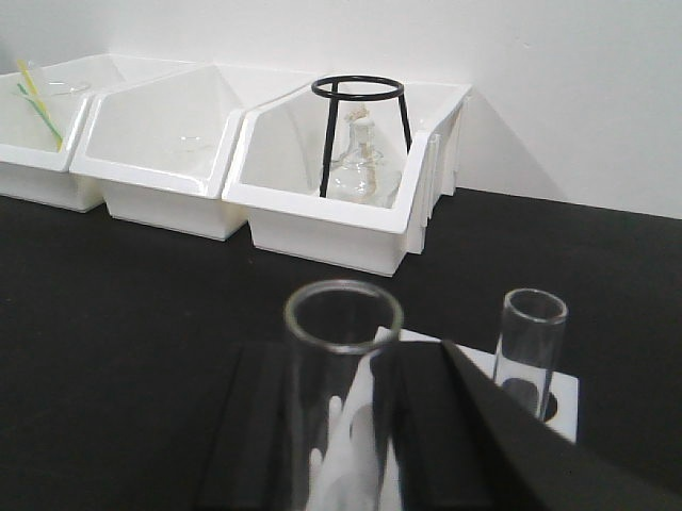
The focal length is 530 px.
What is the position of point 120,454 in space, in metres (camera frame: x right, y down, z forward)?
(-0.113, 0.112, 0.273)

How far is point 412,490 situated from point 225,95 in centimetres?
60.9

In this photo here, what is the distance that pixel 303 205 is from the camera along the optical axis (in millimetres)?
402

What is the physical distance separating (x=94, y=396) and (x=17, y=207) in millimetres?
315

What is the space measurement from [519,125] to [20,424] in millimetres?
487

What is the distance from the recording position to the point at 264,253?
453mm

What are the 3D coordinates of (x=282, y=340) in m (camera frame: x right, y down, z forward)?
(-0.039, 0.069, 0.353)

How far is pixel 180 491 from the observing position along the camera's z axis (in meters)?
0.066

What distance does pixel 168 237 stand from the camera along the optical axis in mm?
479

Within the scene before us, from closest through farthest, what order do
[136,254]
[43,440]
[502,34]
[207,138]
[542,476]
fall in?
[542,476] → [43,440] → [136,254] → [502,34] → [207,138]

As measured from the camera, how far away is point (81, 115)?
0.486m

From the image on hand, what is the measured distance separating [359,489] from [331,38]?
0.541m

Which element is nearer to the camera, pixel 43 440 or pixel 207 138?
pixel 43 440

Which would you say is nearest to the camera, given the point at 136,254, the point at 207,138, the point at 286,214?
the point at 286,214

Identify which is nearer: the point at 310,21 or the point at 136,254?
the point at 136,254

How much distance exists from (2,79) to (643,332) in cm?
63.9

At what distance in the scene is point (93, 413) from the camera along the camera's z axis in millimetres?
297

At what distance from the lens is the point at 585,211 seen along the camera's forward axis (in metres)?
0.538

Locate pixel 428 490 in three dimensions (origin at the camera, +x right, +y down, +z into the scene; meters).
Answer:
(0.012, 0.034, 0.072)

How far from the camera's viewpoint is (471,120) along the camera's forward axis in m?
0.556

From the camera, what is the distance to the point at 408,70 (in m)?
0.558

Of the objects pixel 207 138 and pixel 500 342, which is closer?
pixel 500 342

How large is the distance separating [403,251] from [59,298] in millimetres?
266
